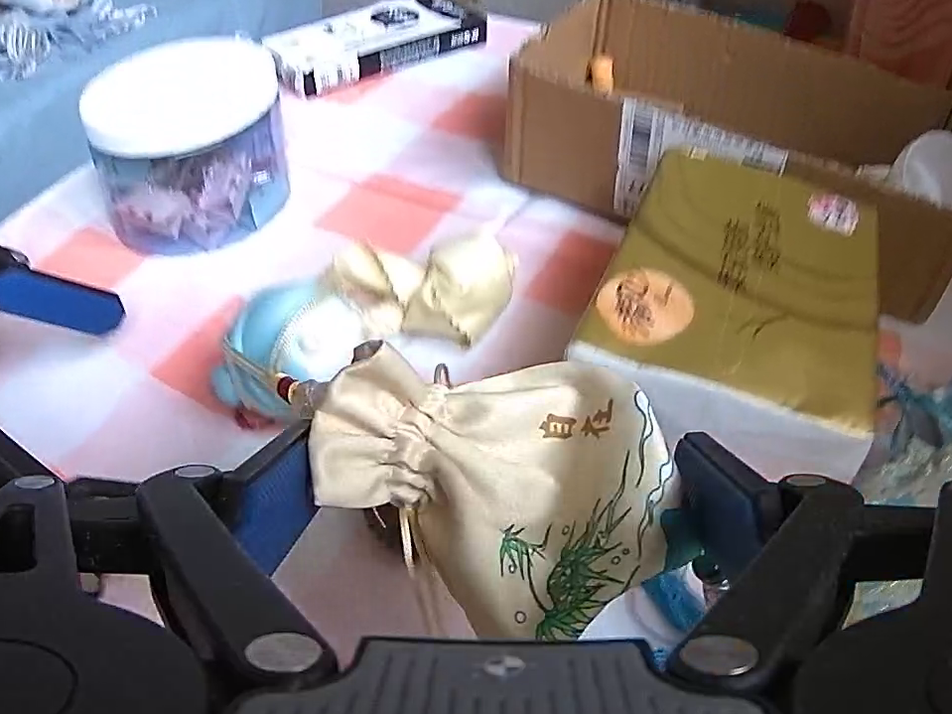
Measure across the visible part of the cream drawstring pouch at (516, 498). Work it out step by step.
Real span ~ 6.1 cm
Edge pixels: (312, 480), (666, 512)
Apparent span = sqrt((666 - 312)**2 + (512 - 480)**2) = 355 px
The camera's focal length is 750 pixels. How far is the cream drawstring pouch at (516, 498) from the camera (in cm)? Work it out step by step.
Distance = focal length * real span / apparent span = 750 * 6.1 / 355 = 12.9 cm
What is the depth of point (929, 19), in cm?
75.7
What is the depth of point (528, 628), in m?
0.112
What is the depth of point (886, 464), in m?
0.231
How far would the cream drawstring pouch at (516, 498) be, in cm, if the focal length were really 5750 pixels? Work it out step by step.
Distance = focal length * real span / apparent span = 5750 * 6.1 / 355 = 98.8 cm
